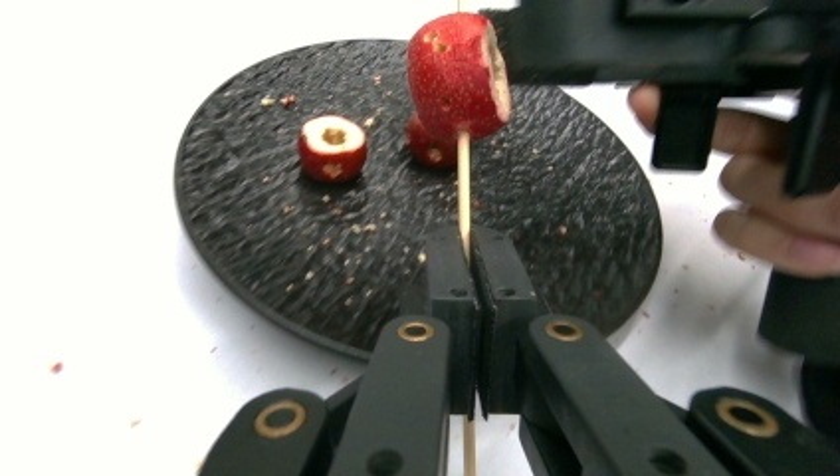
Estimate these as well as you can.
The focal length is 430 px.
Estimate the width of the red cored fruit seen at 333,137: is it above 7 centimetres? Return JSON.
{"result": false}
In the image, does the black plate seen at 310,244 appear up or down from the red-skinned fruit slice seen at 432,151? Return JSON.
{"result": "down"}
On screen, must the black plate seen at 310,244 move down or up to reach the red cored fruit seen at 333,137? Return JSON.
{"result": "up"}
